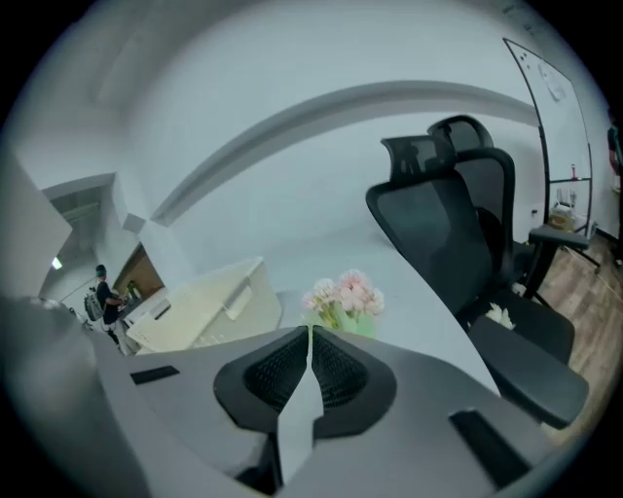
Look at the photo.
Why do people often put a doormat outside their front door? It lets people wipe dirt and water off their shoes before they come inside.
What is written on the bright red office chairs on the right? The office chairs are black rather than red, and I can't see any writing on them.
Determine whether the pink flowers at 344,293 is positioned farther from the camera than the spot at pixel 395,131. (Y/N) N
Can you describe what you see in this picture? A fisheye view over my gripper shows a pale table with a light-coloured plastic basket and some pink flowers, with black office chairs beside it, a whiteboard on the right and a person in the background on the left.
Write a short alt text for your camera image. Wide-angle view of an office table with a basket and flowers, next to black mesh chairs.
